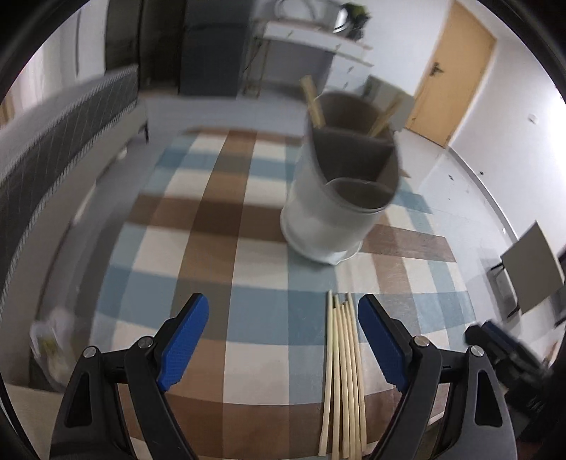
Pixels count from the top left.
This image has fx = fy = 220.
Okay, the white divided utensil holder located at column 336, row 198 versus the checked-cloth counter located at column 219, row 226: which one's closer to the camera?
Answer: white divided utensil holder
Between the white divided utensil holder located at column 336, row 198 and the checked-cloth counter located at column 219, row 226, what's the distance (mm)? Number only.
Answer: 158
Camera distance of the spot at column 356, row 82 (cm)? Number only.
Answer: 139.2
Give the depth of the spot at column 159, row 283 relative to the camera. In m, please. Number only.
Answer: 0.211
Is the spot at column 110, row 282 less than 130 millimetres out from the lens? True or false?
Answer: false
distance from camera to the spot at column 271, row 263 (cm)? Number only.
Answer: 25.7
